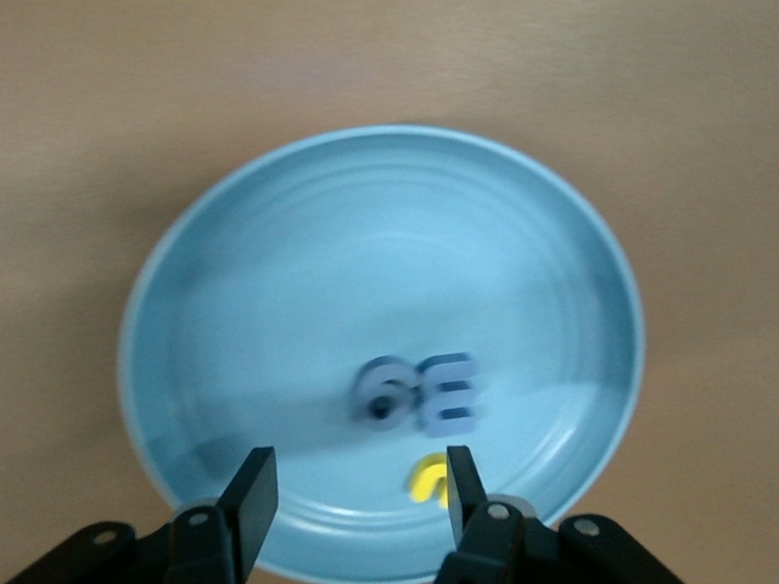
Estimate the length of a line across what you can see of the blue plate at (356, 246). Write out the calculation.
Physical size ~ 19.3 cm
Edge pixels: (144, 464), (614, 239)
Size in the image = sqrt((614 - 144)**2 + (464 - 239)**2) = 521 px
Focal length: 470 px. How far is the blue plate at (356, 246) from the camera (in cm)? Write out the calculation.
Distance = focal length * physical size / size in the image = 470 * 19.3 / 521 = 17.4 cm
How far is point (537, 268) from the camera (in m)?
0.19
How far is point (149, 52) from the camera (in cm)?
15.7
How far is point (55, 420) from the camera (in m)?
0.20
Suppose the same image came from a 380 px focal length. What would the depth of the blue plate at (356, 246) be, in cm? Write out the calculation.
Distance = focal length * physical size / size in the image = 380 * 19.3 / 521 = 14.1 cm
